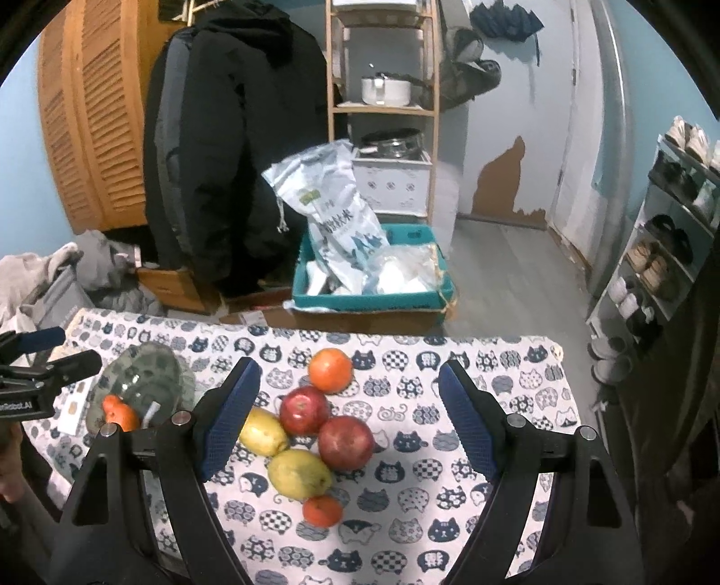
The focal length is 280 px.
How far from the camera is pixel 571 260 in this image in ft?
4.13

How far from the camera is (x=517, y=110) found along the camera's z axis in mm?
1083

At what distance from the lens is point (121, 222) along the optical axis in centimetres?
75.9

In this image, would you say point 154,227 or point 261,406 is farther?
point 154,227

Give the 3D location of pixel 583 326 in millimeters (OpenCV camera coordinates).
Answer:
(1055, 158, 903)

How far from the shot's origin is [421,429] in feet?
1.16

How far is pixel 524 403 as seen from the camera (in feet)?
1.13

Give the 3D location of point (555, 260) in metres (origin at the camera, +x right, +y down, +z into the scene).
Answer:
(1.197, -0.178, 1.267)

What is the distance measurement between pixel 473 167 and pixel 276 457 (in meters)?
1.64

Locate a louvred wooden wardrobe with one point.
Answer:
[90,113]

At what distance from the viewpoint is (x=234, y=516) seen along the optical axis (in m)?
0.25

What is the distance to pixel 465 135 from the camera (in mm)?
881

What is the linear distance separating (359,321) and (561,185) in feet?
5.41

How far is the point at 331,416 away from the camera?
0.38m

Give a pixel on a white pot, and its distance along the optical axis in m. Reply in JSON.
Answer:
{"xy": [386, 90], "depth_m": 0.609}

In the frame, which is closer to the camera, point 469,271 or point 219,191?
point 219,191

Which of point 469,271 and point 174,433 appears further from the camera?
point 469,271

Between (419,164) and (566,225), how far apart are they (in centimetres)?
135.1

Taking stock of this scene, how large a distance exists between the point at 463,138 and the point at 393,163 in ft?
1.50
